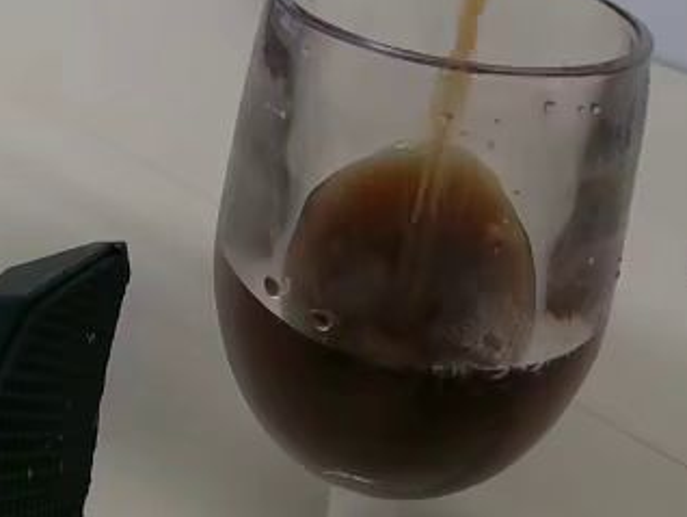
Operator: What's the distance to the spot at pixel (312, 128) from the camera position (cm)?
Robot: 12.6 centimetres
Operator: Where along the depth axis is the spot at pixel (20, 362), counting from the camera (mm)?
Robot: 70 millimetres
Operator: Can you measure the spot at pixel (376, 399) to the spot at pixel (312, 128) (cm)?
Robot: 4.2 centimetres
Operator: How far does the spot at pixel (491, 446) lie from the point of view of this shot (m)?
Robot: 0.139 metres
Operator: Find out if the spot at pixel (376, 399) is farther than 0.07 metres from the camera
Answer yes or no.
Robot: yes
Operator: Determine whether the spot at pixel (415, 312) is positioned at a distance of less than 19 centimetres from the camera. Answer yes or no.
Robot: yes
